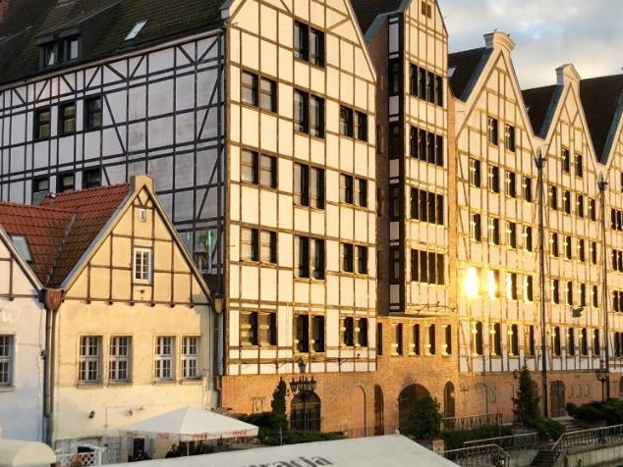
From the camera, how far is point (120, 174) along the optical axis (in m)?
38.8

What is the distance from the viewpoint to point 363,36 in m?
44.4

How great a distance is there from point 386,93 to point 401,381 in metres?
12.9

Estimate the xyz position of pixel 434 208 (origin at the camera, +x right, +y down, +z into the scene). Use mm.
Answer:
(5711, -1157, 46313)

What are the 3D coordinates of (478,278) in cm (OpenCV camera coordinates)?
(835, 224, 4998)

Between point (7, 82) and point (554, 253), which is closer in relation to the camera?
point (7, 82)

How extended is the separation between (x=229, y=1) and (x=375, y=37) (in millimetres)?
10555

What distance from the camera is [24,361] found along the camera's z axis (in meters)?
28.9

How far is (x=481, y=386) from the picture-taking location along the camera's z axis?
49.2 metres

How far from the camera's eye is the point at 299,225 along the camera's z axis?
38.4 m

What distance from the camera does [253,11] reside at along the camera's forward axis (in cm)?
3699

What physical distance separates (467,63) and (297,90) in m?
17.9

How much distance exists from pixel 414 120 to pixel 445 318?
9466mm

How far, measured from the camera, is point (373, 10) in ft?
154

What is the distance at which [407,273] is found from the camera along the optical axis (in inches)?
1712

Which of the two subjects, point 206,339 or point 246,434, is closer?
point 246,434

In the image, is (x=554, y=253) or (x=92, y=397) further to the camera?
(x=554, y=253)

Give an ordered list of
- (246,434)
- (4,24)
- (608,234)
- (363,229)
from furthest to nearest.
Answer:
(608,234)
(4,24)
(363,229)
(246,434)

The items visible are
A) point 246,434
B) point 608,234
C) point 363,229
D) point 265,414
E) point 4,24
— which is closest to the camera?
point 246,434

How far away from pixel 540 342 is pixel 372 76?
19860mm

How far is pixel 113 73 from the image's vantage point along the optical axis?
130 ft

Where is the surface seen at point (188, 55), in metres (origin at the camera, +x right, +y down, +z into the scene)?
(-4.51, -6.52, 37.05)

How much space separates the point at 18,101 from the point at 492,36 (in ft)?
81.3
